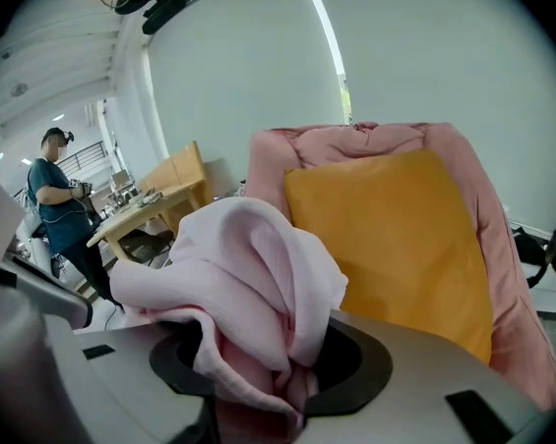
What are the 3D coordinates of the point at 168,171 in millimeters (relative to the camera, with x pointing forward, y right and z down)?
(1157, -997, -482)

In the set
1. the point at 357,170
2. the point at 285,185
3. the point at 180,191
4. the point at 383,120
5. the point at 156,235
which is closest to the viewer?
the point at 357,170

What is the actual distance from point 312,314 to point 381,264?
175 millimetres

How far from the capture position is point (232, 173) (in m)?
1.12

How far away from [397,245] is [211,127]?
1295 mm

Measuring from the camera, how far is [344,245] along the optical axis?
21.0cm

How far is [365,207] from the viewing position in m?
0.22

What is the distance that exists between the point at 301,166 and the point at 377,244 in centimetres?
28.2

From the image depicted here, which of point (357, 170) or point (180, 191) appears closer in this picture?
point (357, 170)

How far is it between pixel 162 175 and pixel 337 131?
61.99 inches

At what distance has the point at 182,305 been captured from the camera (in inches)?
2.32

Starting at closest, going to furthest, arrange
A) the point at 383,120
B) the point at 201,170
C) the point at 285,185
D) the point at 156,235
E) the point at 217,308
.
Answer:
the point at 217,308 → the point at 285,185 → the point at 383,120 → the point at 201,170 → the point at 156,235

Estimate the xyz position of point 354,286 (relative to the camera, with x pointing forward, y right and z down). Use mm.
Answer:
(182, 107, 88)

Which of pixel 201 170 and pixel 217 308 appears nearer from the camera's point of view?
pixel 217 308

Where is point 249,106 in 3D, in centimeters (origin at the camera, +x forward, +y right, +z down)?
(79.3, -17.0, -71.7)

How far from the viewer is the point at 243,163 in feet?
3.39

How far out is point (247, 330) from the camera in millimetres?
59

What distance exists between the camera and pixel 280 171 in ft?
1.14

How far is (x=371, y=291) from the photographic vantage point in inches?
6.76

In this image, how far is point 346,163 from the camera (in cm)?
30.0

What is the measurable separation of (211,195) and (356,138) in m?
0.99

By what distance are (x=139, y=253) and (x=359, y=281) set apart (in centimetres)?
143.4

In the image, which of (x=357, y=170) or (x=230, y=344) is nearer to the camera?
(x=230, y=344)
